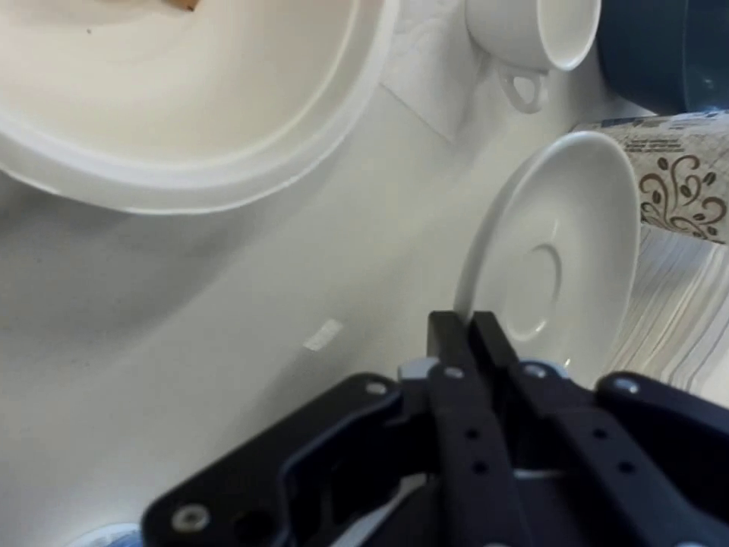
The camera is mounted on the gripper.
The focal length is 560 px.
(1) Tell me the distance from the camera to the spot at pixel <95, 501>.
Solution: It's about 198 mm away.
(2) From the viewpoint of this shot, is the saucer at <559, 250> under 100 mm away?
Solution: nope
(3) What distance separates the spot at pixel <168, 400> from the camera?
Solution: Looks like 210 mm.
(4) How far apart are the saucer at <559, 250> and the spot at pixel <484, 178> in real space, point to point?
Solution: Best guess: 127 mm.
